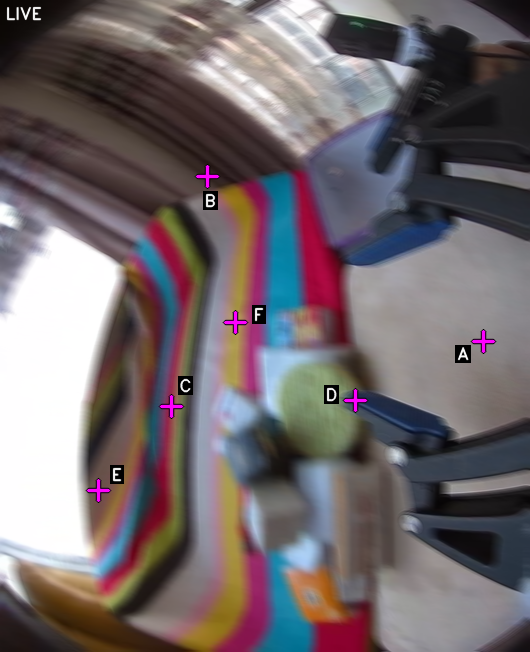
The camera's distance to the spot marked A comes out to 0.10 meters.
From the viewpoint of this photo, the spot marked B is 0.92 meters away.
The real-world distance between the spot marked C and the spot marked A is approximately 0.49 meters.
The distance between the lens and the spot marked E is 0.36 meters.
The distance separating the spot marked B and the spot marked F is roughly 0.89 meters.
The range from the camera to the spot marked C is 0.44 meters.
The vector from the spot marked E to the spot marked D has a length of 0.61 meters.
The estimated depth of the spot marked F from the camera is 0.38 meters.
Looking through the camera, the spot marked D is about 0.10 meters away.
